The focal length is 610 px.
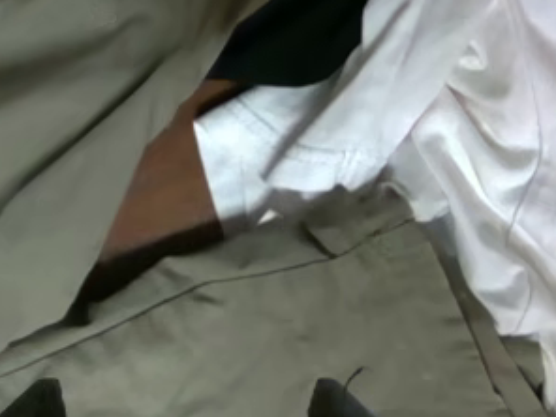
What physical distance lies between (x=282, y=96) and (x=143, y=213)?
0.086 meters

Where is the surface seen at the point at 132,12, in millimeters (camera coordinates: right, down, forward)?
(-59, -80, 242)

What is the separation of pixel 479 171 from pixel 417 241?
1.47 inches

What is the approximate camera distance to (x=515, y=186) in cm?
25.0

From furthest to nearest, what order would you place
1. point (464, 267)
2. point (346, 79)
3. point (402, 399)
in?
point (402, 399) > point (464, 267) > point (346, 79)

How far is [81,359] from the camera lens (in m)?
0.299

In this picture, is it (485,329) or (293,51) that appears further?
(485,329)

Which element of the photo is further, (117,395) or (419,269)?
(117,395)

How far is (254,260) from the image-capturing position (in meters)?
0.279

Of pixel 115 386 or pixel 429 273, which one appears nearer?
pixel 429 273

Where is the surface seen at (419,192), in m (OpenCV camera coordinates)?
(0.056, -0.006, 0.255)

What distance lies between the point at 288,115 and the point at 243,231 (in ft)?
0.183

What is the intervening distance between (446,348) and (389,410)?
40mm

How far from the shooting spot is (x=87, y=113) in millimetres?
250

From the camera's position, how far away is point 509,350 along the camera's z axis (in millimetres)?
275

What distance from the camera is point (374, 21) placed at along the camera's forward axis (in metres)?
0.230

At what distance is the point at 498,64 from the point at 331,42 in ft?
0.203

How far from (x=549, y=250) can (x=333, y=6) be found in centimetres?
12.9

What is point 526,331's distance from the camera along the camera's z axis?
0.887 ft

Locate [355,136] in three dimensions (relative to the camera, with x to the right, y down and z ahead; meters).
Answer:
(0.030, -0.029, 0.250)

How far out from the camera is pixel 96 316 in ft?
0.964

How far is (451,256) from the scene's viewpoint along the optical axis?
0.264 metres

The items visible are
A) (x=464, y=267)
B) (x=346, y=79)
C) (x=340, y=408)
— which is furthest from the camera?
(x=464, y=267)
